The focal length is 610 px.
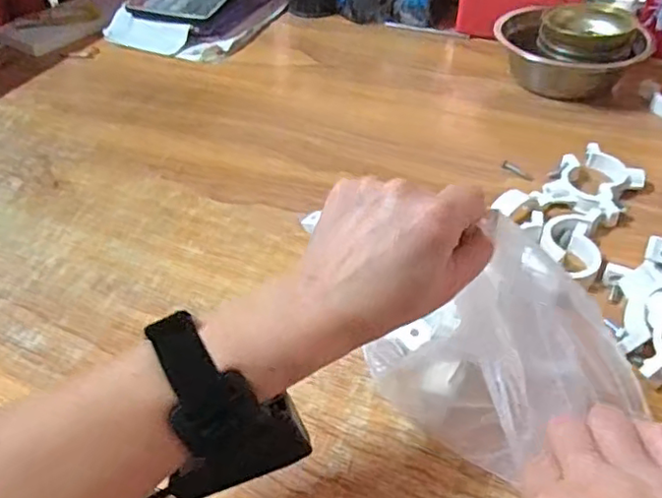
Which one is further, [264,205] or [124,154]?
[124,154]

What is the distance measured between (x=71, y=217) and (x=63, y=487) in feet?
1.201

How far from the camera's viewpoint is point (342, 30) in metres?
0.863

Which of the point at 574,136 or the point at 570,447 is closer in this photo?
the point at 570,447

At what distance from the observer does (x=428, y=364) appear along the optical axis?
0.368 metres

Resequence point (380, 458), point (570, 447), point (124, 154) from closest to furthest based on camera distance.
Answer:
point (570, 447) < point (380, 458) < point (124, 154)

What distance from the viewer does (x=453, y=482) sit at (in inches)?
14.42

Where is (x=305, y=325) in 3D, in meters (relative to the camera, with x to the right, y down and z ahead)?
(-0.012, 0.035, 0.281)

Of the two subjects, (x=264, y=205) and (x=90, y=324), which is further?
(x=264, y=205)

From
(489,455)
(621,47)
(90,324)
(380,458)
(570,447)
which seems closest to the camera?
(570,447)

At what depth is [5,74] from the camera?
77.1 cm

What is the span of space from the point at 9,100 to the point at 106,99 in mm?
116

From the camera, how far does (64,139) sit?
2.149ft

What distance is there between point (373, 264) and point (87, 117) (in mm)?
533

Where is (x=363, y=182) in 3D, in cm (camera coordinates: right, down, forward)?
(1.6, -3.3, 30.4)

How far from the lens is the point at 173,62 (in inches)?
31.14

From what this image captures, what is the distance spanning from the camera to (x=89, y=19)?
0.890 m

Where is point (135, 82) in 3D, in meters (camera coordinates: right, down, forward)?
(-0.250, -0.213, 0.758)

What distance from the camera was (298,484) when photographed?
1.197 ft

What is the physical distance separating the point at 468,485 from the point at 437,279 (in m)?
0.145

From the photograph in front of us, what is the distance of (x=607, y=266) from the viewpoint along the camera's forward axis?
0.478m

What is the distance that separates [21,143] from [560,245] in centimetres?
55.3

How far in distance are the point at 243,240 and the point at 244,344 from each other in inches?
10.32
